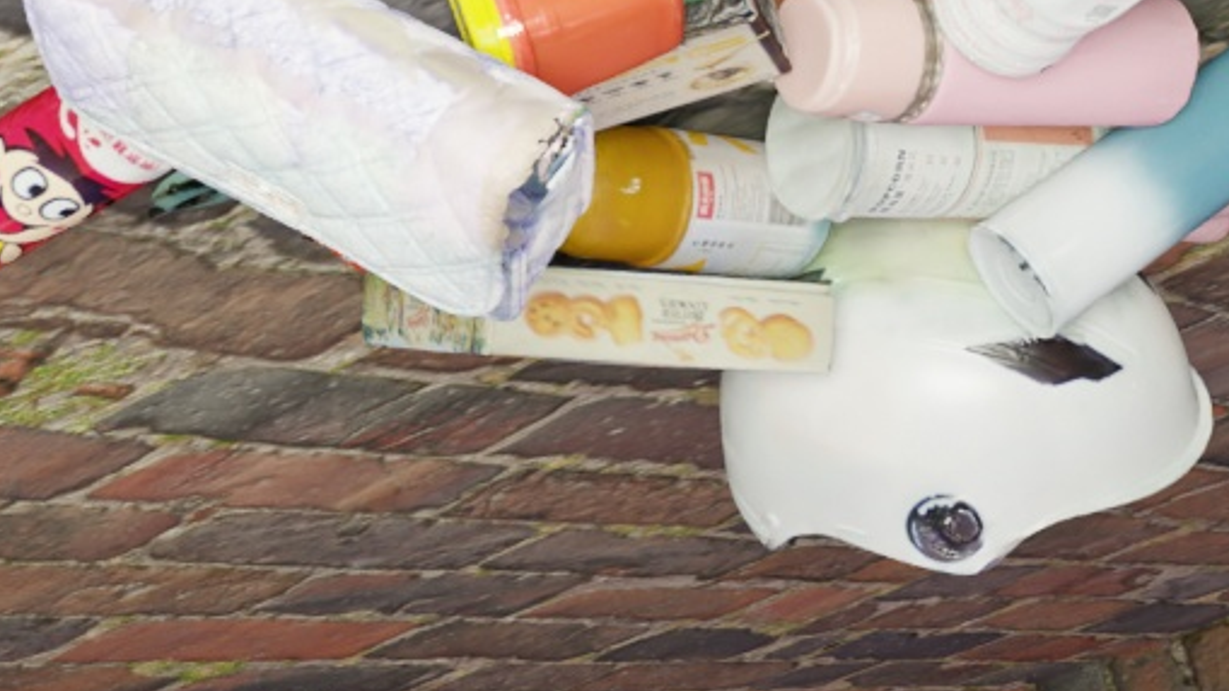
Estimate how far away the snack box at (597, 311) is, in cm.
110.0
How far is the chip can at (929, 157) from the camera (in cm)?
109.2
